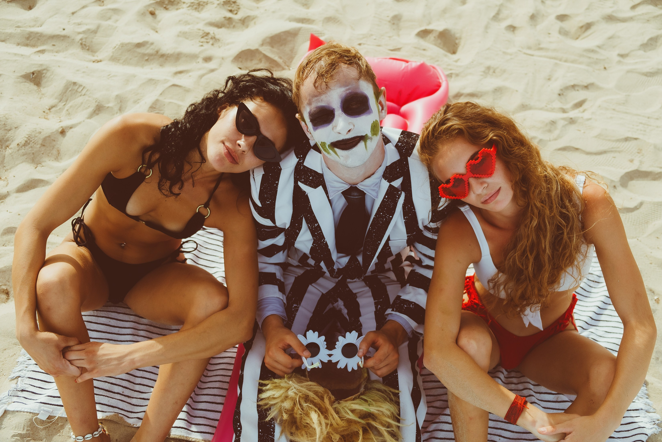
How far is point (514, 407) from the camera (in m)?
1.442
